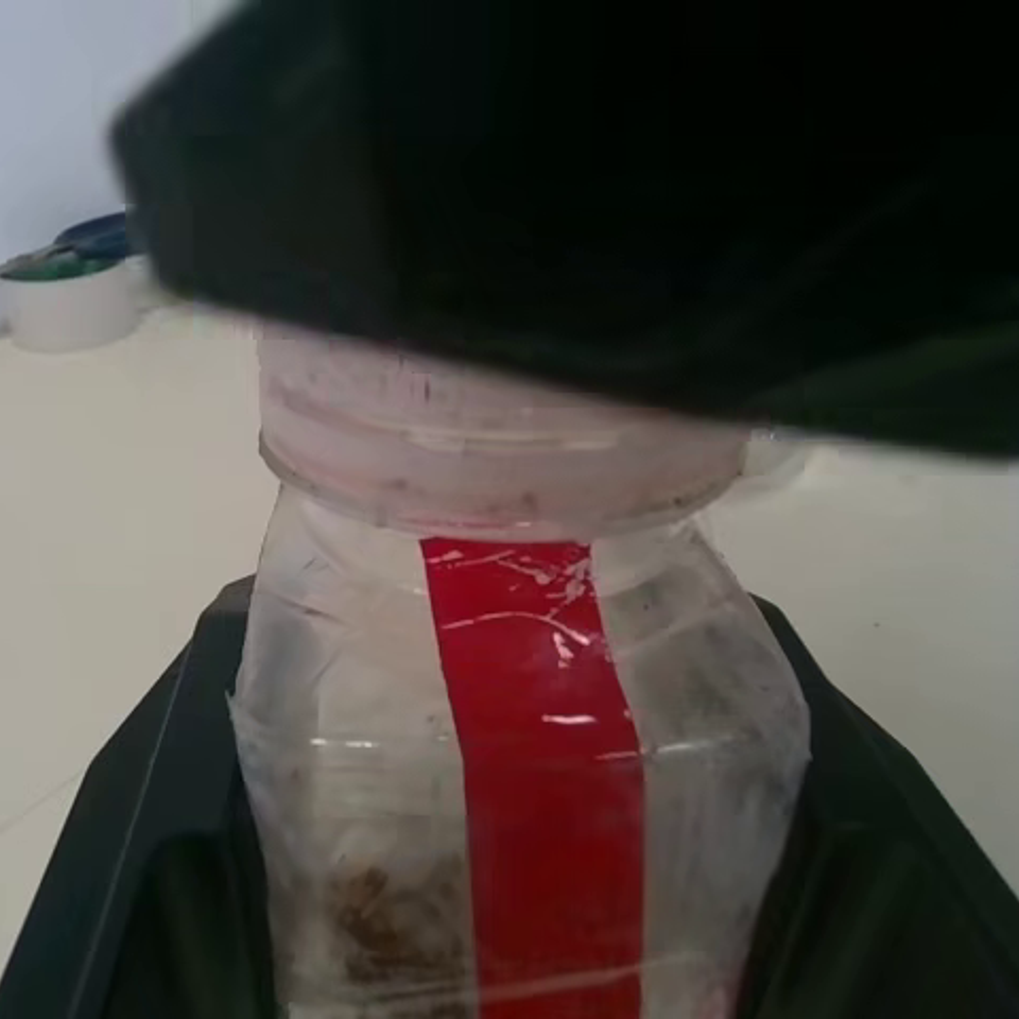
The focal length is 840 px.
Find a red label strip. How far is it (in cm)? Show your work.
Location: (574, 818)
Edge pixels: (465, 787), (639, 765)
Size in the image = √((639 − 465)² + (787 − 765)²) = 175 px
True size ≈ 1.2 cm
Depth = focal length × true size ÷ size in the image = 840 × 1.2 ÷ 175 = 5.8 cm
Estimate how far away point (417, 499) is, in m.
0.061
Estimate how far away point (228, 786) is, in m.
0.060
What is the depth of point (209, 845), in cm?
5.7
